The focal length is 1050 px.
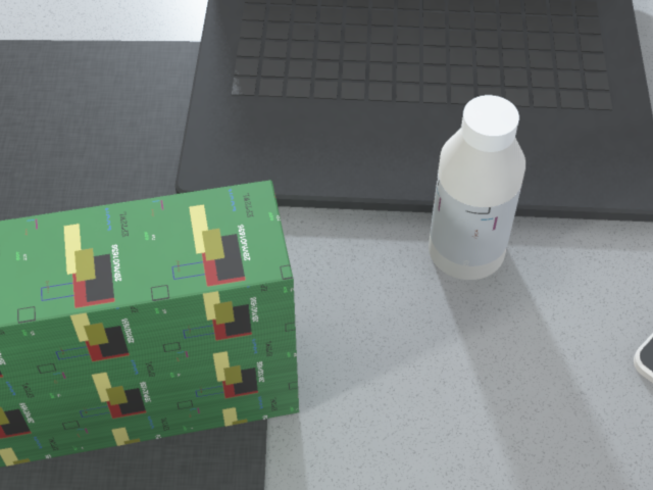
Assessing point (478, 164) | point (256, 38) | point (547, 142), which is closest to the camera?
point (478, 164)

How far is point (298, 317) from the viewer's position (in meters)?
0.640

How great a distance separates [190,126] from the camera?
0.714m

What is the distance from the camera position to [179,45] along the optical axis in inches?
30.63

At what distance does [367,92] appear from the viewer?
733mm

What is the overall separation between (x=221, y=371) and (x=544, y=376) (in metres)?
0.195

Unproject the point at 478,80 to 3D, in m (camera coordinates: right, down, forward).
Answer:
(0.106, -0.116, 0.739)

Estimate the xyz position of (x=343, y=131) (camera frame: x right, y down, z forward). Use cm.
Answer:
(1.1, -7.7, 71.2)

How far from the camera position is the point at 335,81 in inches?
29.13

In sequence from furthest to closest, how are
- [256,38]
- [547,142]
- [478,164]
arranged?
[256,38], [547,142], [478,164]

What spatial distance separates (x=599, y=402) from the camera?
606 mm

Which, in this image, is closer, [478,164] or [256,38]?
[478,164]

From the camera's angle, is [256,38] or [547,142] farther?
[256,38]

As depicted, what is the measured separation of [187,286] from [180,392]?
8.9cm

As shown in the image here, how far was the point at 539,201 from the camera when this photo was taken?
676 millimetres

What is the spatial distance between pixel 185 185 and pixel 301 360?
0.145 meters

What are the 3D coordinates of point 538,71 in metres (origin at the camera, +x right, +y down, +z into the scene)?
(0.150, -0.122, 0.744)

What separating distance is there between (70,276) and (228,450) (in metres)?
0.152

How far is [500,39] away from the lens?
30.14 inches

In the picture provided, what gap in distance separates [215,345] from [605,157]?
316mm

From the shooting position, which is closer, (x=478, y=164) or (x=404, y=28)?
(x=478, y=164)

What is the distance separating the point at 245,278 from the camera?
19.31 inches

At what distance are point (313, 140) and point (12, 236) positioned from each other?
25.5 cm
